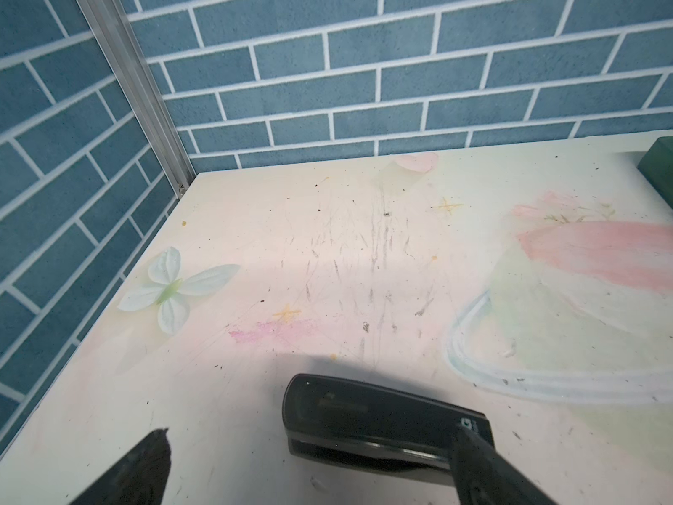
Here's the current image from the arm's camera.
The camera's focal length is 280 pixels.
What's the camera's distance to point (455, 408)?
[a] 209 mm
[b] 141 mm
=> b
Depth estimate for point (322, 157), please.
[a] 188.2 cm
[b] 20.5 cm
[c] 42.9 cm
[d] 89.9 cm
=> c
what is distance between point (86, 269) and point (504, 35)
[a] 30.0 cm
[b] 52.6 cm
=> b
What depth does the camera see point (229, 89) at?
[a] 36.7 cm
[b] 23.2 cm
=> a
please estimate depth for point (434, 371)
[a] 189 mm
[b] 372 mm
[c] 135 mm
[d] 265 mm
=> a
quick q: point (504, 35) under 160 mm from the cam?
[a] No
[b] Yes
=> a
